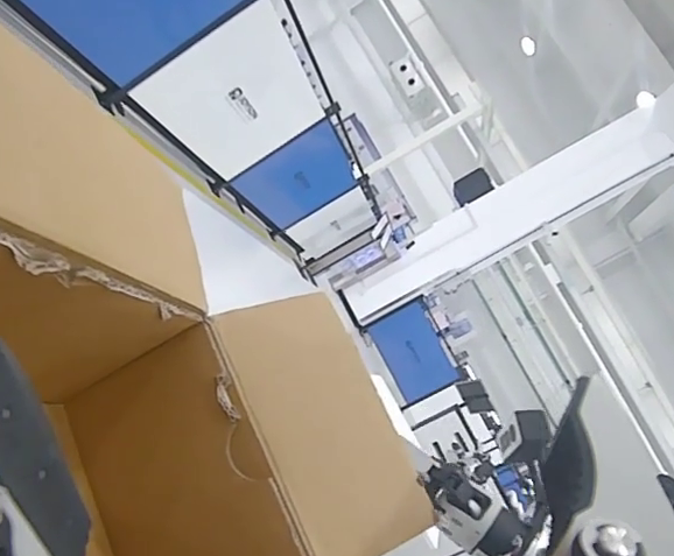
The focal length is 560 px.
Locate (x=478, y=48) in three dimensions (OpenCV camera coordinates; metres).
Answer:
(1.630, -2.654, 6.940)

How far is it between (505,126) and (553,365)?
291.9 cm

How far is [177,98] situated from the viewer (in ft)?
10.807

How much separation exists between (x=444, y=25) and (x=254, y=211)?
3.956 metres

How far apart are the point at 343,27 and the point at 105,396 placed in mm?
7194

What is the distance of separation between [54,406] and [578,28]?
649.3 cm

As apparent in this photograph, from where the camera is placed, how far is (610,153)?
5.100 m

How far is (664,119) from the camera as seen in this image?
482.4cm

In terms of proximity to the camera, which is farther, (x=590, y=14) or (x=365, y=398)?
(x=590, y=14)

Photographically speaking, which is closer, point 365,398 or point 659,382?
point 365,398

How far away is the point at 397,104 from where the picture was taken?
6.929 m

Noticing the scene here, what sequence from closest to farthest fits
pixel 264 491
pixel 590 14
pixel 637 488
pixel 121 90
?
pixel 637 488 < pixel 264 491 < pixel 121 90 < pixel 590 14

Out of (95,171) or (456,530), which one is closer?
(95,171)

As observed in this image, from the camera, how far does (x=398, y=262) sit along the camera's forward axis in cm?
606.3

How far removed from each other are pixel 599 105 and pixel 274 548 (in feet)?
21.410

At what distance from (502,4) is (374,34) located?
143.5cm

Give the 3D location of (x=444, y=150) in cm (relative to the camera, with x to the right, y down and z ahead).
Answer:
(126.6, -148.6, 693.3)

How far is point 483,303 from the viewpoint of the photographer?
23.629 ft

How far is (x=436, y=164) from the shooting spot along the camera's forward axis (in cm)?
687.5

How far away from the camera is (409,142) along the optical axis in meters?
6.838

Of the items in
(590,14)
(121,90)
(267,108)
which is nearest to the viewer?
(121,90)

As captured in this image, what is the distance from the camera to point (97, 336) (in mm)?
388

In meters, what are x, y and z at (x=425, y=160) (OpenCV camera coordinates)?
(1.035, -1.379, 6.920)
